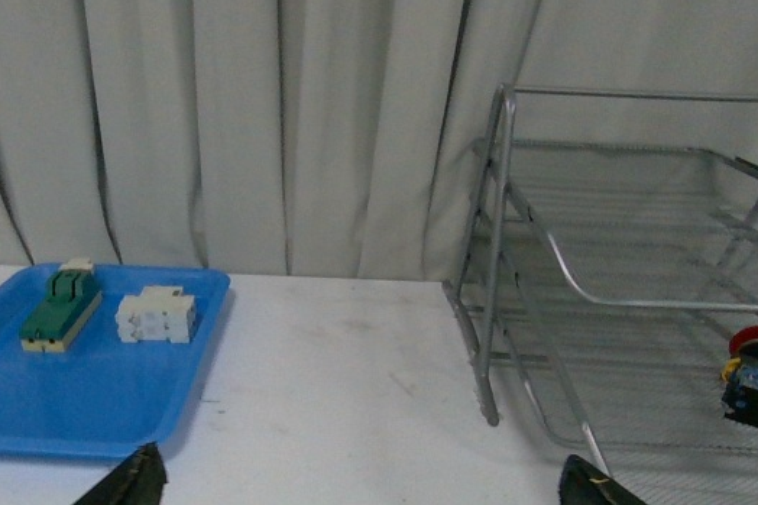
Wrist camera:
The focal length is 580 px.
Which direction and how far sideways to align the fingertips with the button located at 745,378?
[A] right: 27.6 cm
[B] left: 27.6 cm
[A] right: 27.6 cm
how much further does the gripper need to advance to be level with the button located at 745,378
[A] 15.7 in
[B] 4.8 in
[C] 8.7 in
[C] 8.7 in
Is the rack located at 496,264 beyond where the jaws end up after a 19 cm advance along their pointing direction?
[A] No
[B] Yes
[B] Yes
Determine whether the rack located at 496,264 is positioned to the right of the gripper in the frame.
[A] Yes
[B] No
[A] Yes
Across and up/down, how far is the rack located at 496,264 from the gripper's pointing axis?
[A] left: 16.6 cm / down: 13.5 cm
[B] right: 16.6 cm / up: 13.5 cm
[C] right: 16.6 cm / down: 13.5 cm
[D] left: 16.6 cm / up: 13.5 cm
[C] right: 16.6 cm / down: 13.5 cm
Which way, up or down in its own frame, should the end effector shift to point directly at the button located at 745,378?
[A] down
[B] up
[A] down
